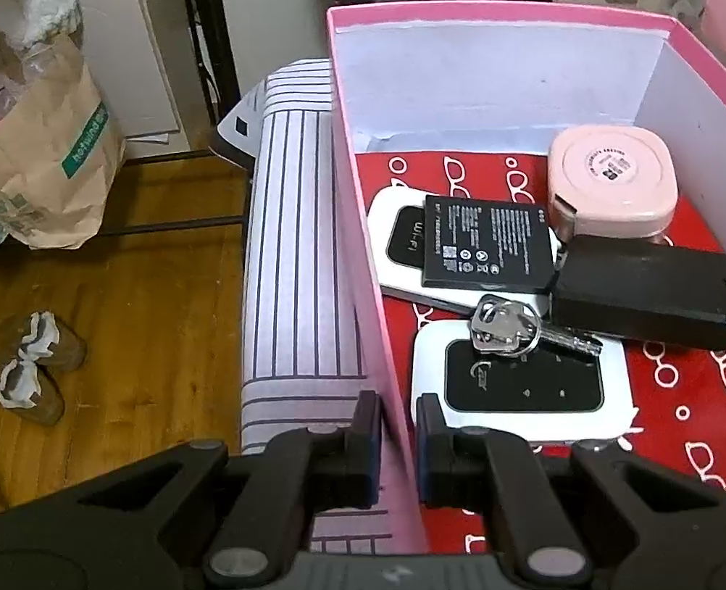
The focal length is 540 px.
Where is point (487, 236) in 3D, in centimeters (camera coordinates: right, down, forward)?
(6.0, -2.8, 25.8)

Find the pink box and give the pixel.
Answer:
[364,237]

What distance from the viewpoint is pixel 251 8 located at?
91.6 cm

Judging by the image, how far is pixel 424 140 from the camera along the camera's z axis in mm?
313

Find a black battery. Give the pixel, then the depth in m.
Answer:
(487,252), 0.254 m

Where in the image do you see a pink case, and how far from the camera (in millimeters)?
(610, 179), 264 millimeters

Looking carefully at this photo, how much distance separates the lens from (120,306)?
3.567 feet

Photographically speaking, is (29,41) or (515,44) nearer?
(515,44)

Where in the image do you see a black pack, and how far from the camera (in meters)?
[648, 294], 0.218 meters

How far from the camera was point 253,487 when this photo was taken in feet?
0.26

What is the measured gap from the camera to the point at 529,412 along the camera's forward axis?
0.716ft

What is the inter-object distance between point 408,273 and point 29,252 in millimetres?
1277

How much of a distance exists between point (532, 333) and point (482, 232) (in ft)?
0.19

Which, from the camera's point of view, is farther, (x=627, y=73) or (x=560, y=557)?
(x=627, y=73)

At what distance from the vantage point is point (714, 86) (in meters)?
0.23

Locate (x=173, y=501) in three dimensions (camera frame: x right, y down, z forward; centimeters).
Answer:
(-2.7, 2.9, 7.0)

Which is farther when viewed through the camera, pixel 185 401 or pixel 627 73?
pixel 185 401

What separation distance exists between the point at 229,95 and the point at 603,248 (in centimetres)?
104.7

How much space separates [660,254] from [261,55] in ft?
3.19

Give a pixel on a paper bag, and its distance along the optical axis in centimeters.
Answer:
[32, 160], 80.2 centimeters

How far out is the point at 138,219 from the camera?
3.957 ft

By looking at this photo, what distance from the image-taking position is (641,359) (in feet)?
0.76

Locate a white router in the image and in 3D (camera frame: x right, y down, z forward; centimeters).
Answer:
(398, 244), at (1.7, -2.5, 26.4)
